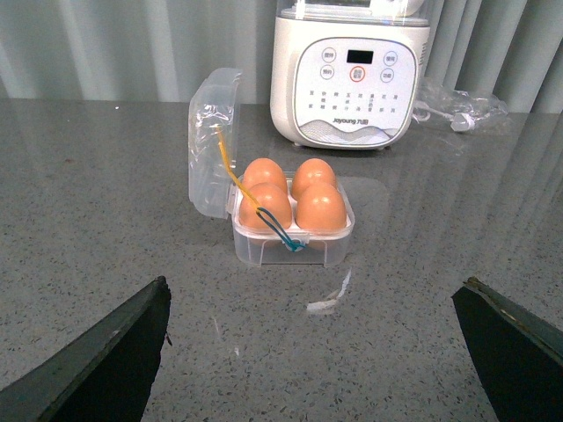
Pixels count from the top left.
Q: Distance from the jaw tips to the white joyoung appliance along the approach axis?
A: approximately 378 mm
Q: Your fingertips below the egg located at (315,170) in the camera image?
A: yes
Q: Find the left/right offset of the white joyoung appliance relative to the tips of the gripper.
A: right: 71 mm
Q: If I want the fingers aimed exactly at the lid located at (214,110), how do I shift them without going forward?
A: left: 51 mm, then up: 16 mm
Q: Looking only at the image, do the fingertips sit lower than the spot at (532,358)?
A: no
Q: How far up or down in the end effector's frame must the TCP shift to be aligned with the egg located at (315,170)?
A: down: 53 mm
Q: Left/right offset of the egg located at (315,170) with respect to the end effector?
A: right: 22 mm
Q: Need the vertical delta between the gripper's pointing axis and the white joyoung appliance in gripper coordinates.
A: up: 15 mm
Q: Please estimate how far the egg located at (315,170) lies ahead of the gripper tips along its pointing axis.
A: approximately 217 mm
